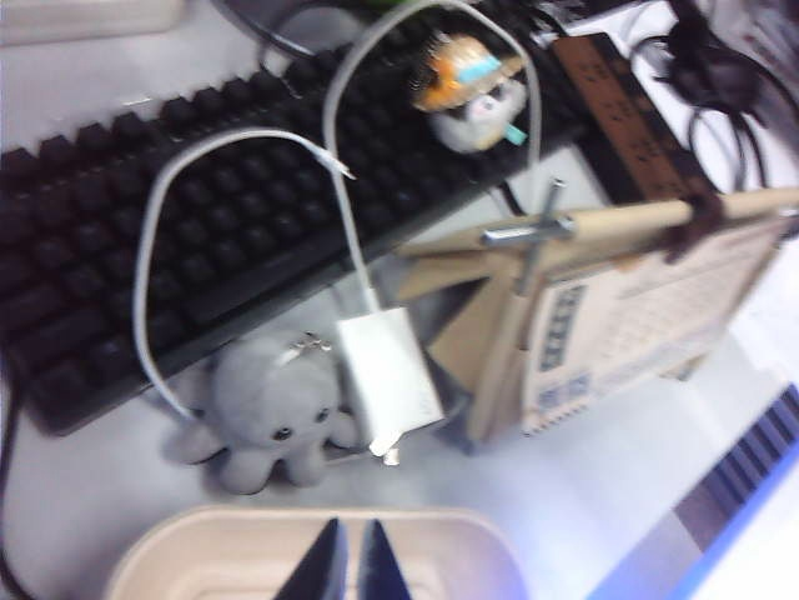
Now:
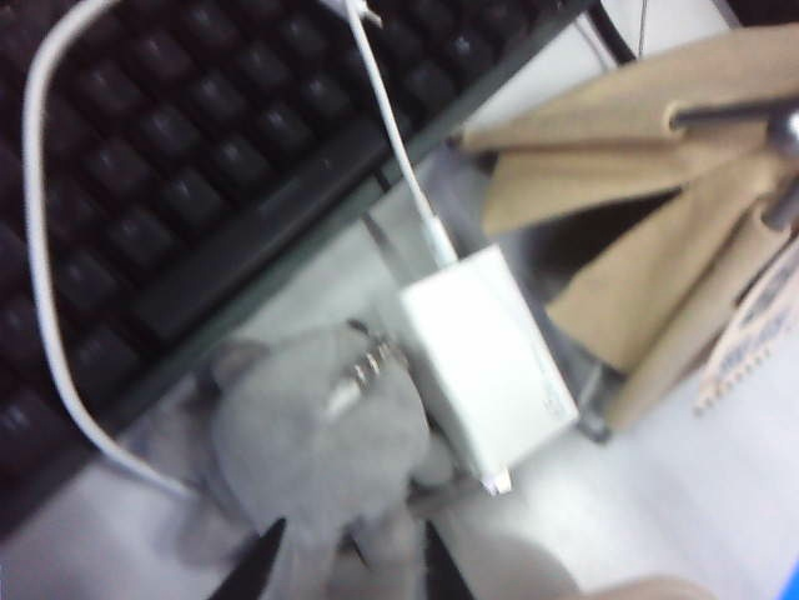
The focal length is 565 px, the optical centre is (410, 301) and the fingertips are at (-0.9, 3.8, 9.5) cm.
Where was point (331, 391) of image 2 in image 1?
[281, 352]
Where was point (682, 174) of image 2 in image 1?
[488, 268]
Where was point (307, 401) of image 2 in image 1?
[266, 358]
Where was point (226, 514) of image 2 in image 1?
[212, 428]
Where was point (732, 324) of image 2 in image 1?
[529, 366]
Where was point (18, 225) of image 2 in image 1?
[132, 251]
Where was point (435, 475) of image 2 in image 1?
[344, 439]
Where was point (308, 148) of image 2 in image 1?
[301, 237]
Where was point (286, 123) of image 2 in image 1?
[289, 223]
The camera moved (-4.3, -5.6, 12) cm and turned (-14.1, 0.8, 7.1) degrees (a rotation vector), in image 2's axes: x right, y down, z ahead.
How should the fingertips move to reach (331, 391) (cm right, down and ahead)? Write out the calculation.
Same point in image 1: (281, 352)
Lens distortion: small
Corrected for the turn = (281, 352) rotated by (14.1, -0.8, -7.1) degrees = (271, 229)
Parallax in y = 229 − 391 = -162 px
Pixels from centre = 229 − 301 = -72 px
Depth = (focal length × move down − pixels from centre × move ahead) / parallax = (565 × (-5.6) − (-72) × 12) / (-162) = (-3164 − (-864)) / (-162) = -2300 / (-162) = 14.2 cm
Right of the camera = (x − centre x) × depth / focal length = (331 − 410) × 14.2 / 565 = -2.0 cm
Down from the camera = (y − centre y) × depth / focal length = (391 − 301) × 14.2 / 565 = 2.3 cm
From the fingertips = (right, down, depth) − fingertips = (-2.0, 2.3, 14.2) − (-0.9, 3.8, 9.5) = (-1.1, -1.5, 4.7) cm
Between the fingers? no
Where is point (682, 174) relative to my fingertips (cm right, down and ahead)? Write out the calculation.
Same point in image 1: (488, 268)
Lens distortion: small
Corrected for the turn = (488, 268) rotated by (14.1, -0.8, -7.1) degrees = (470, 114)
Parallax in x = 470 − 682 = -212 px
Pixels from centre = 470 − 410 = 60 px
Depth = (focal length × move right − pixels from centre × move ahead) / parallax = (565 × (-4.3) − 60 × 12) / (-212) = (-2429.5 − 720) / (-212) = -3149.5 / (-212) = 14.9 cm
Right of the camera = (x − centre x) × depth / focal length = (682 − 410) × 14.9 / 565 = 7.2 cm
Down from the camera = (y − centre y) × depth / focal length = (174 − 301) × 14.9 / 565 = -3.3 cm
From the fingertips = (right, down, depth) − fingertips = (7.2, -3.3, 14.9) − (-0.9, 3.8, 9.5) = (8.1, -7.1, 5.4) cm
Between the fingers? no
